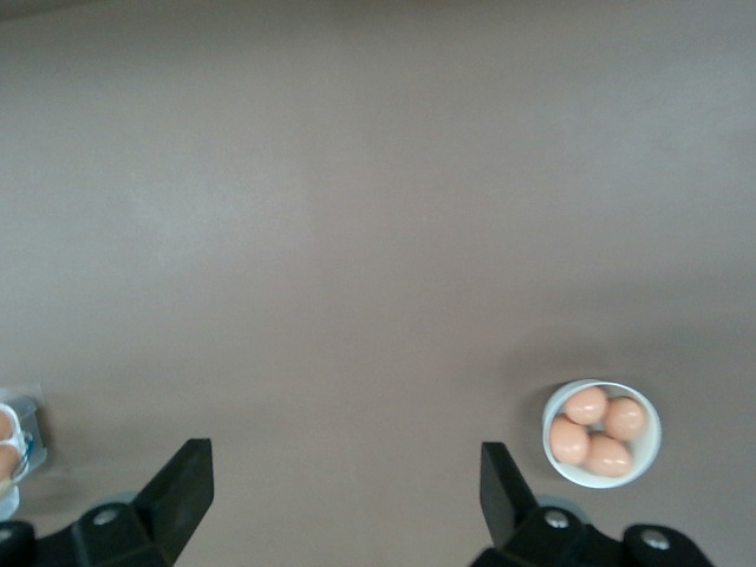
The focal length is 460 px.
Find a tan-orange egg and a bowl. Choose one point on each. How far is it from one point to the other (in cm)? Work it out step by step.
Tan-orange egg: at (610, 460), depth ≈ 47.1 cm
Bowl: at (644, 448), depth ≈ 48.2 cm
Offset across the image ≈ 4.3 cm
Depth offset = 48.2 - 47.1 = 1.1 cm
Total distance = sqrt(offset across the image^2 + depth offset^2) = sqrt(4.3^2 + 1.1^2) = 4.4 cm
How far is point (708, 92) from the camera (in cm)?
47.3
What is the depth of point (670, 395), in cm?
51.5
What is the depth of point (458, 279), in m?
0.52
